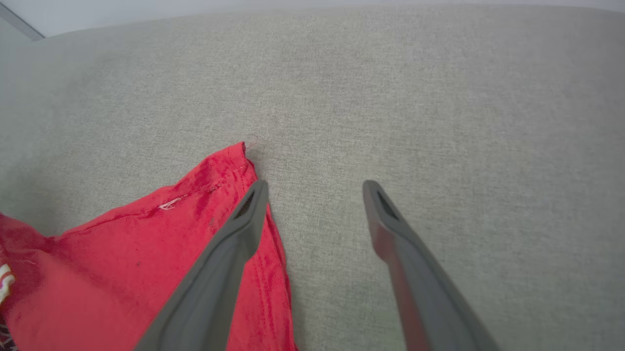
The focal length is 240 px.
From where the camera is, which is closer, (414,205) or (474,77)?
(414,205)

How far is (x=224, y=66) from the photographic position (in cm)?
26.6

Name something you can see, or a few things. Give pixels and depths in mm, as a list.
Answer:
- grey cushion (440, 97): 202 mm

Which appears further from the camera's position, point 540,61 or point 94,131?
point 94,131

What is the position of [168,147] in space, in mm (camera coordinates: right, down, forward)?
(-137, -24, 227)

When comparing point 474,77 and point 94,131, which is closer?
point 474,77

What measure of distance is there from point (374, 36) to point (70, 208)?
0.353 metres

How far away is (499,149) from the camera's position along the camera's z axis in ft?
0.575

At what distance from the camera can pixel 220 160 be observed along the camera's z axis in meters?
0.197

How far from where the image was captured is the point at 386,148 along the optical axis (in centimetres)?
18.9

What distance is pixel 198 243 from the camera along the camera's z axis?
180 millimetres

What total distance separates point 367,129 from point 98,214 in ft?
0.837

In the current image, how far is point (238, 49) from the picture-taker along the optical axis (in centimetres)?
27.8

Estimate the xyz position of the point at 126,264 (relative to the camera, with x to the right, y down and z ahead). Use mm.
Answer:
(-146, 73, 184)

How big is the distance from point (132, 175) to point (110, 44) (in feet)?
0.916

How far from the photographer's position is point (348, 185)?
0.182 m

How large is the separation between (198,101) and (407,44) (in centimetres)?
22.2

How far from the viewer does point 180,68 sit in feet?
0.918
